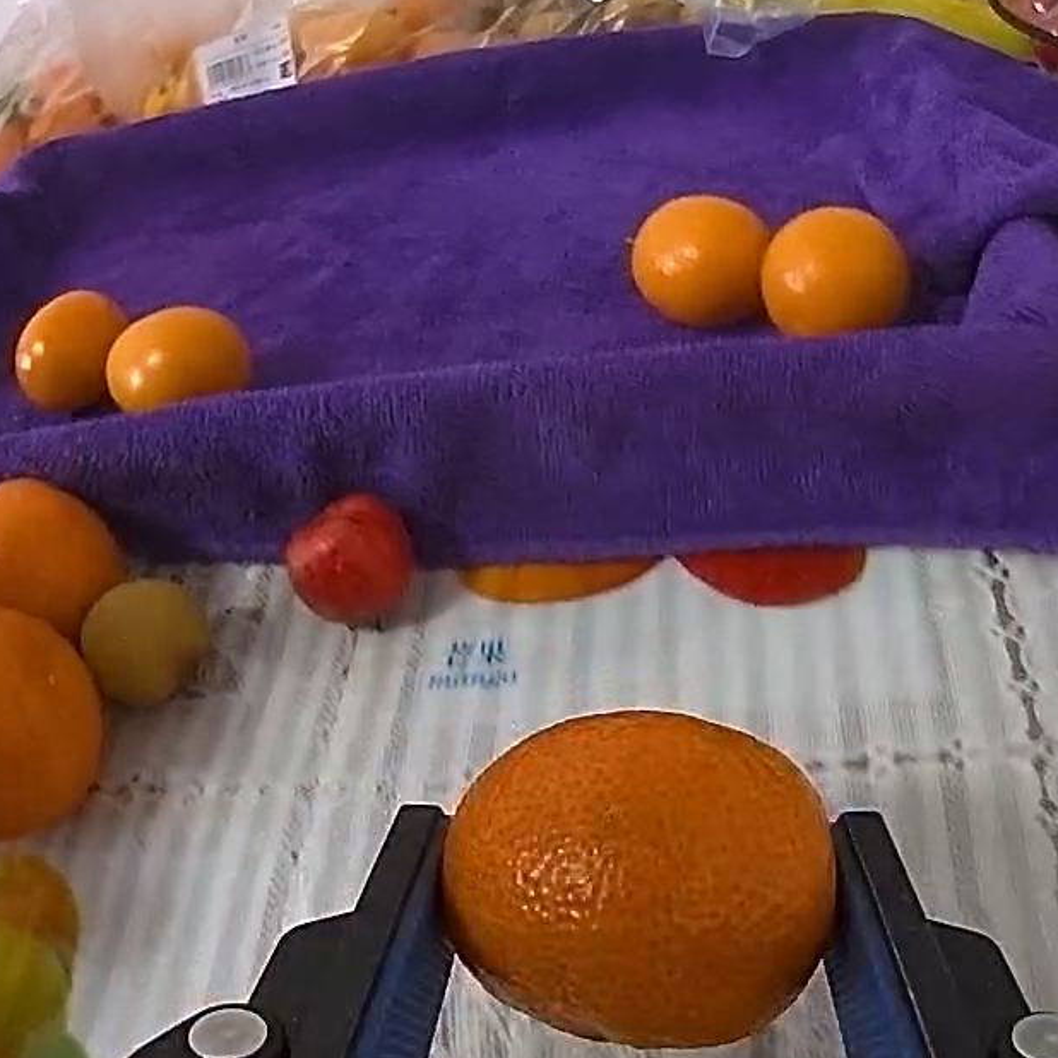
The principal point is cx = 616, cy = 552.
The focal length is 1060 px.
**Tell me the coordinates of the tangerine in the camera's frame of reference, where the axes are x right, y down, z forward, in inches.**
(0.0, 1.1, 3.6)

